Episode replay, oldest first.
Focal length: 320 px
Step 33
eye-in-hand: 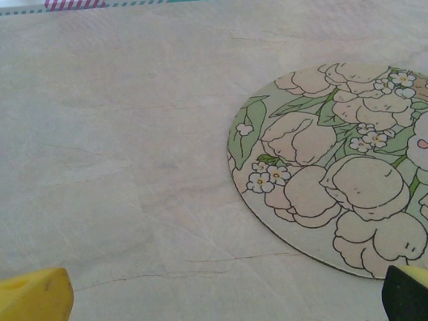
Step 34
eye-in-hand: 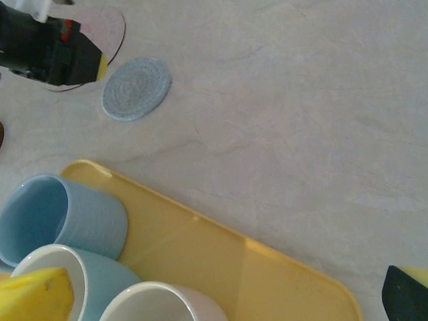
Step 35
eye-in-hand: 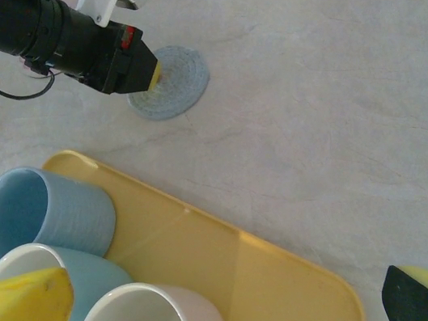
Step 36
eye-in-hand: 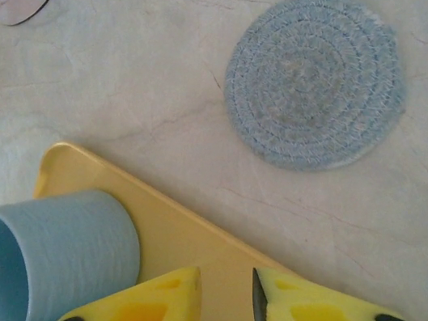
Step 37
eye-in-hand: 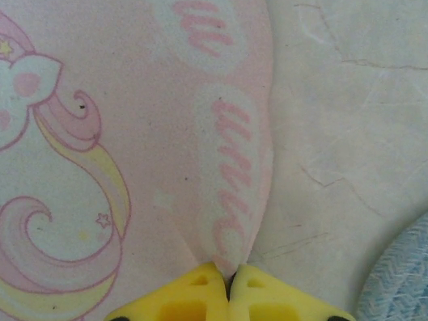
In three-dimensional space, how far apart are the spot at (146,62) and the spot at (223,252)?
About 2.5 inches.
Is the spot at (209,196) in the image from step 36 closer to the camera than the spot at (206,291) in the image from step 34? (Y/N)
Y.
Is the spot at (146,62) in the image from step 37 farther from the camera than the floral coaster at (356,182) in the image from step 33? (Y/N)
N.
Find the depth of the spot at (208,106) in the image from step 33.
About 9.8 inches.
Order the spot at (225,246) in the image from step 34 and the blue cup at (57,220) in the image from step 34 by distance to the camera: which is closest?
The spot at (225,246) in the image from step 34.
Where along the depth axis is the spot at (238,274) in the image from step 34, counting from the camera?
About 11.7 inches.
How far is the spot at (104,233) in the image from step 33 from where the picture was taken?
About 7.4 inches.
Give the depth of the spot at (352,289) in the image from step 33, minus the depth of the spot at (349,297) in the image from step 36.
3.1 inches.
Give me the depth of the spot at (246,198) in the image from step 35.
About 12.1 inches.
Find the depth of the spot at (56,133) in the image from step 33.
About 9.9 inches.
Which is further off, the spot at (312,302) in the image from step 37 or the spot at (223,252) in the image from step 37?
The spot at (223,252) in the image from step 37.
